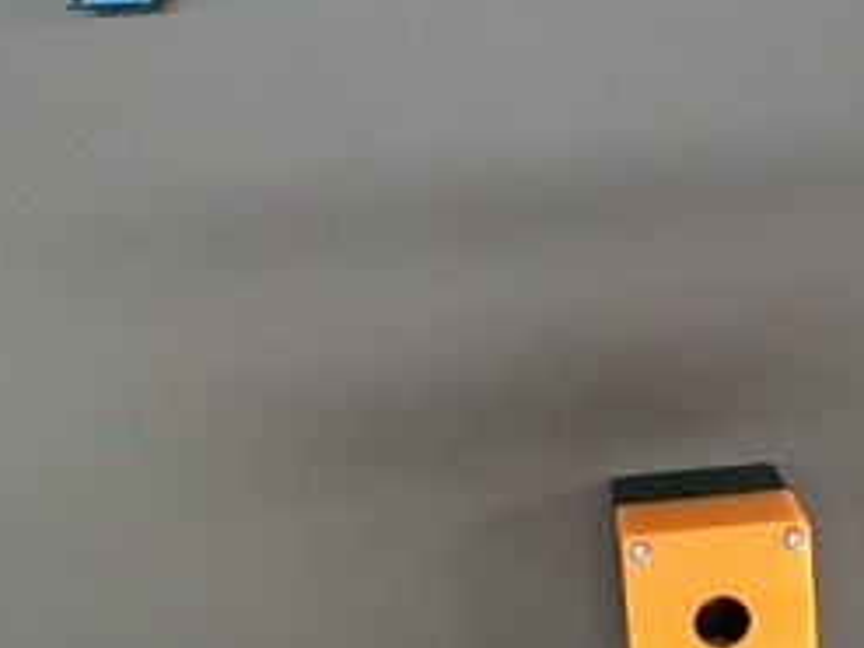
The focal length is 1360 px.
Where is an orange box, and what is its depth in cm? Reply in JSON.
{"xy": [715, 541], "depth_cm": 51.8}
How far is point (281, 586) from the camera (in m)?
0.59
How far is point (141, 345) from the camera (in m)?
0.56
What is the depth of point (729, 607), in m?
0.55
